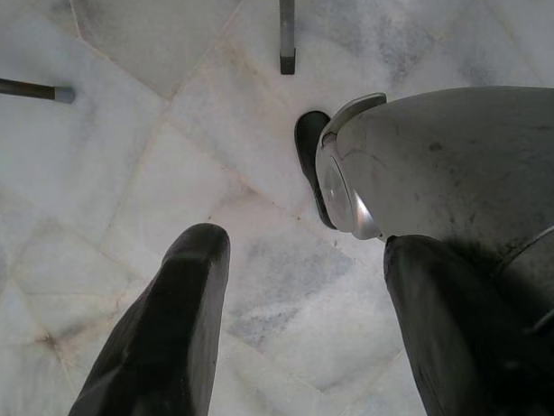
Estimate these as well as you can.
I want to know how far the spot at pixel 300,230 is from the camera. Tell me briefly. Looks like 63.8cm.
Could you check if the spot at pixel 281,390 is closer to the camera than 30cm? Nope.
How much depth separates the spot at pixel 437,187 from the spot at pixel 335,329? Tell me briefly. My estimate is 56.7cm.
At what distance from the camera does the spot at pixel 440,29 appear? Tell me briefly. Somewhere near 56.7cm.
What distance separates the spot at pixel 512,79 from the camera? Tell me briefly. Approximately 58.2cm.
